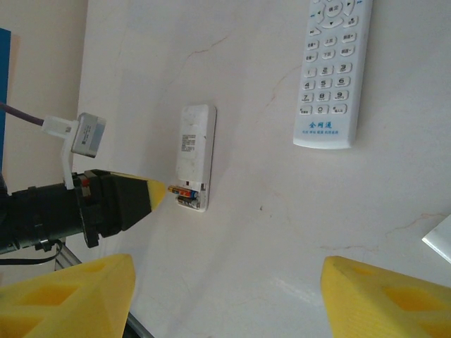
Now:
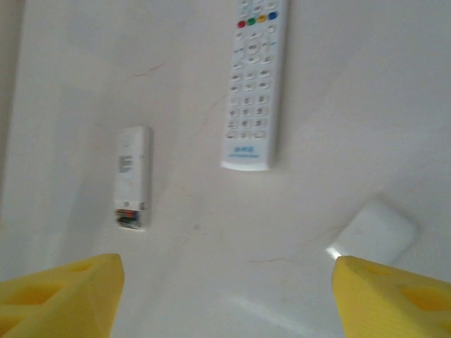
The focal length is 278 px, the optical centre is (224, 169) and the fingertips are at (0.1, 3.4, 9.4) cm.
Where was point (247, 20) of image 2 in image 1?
out of view
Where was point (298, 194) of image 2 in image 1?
[383, 176]
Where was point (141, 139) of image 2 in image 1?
[206, 118]
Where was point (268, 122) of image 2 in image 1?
[350, 94]
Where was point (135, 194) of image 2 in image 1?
[197, 175]
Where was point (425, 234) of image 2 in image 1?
out of view
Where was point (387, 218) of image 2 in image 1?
out of view
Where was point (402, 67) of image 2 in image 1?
out of view
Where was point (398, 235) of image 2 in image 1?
out of view
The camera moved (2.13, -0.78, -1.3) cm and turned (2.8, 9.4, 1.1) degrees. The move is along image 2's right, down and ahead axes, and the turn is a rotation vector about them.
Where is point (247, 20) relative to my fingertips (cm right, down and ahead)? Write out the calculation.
In image 1: out of view, so can't triangulate
Depth: about 25.6 cm
Right of the camera: about 2.2 cm
Down from the camera: about -13.9 cm
Offset = (right, down, depth) - fingertips = (2.2, -13.9, 25.6) - (0.1, 3.4, 9.4) = (2.1, -17.3, 16.2) cm
Would closing now pinch that exact spot? no
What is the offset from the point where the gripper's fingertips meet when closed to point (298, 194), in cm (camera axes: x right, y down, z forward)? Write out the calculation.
In image 1: (383, 176)
Lens distortion: small
Without the rotation = (383, 176) rotated by (-2.8, -9.4, -1.1) degrees = (328, 186)
Shift in x = 328 - 298 = 30 px
Pixels from centre = 328 - 224 = 104 px
Depth = (focal length * move right - pixels from centre * move ahead) / shift = (278 * 2.13 - 104 * (-1.3)) / 30 = (592.14 - (-135.2)) / 30 = 727.34 / 30 = 24.2 cm
Right of the camera = (x - centre x) * depth / focal length = (298 - 224) * 24.2 / 278 = 6.4 cm
Down from the camera = (y - centre y) * depth / focal length = (194 - 169) * 24.2 / 278 = 2.2 cm
Offset = (right, down, depth) - fingertips = (6.4, 2.2, 24.2) - (0.1, 3.4, 9.4) = (6.3, -1.2, 14.8) cm
Would closing now pinch that exact spot? no
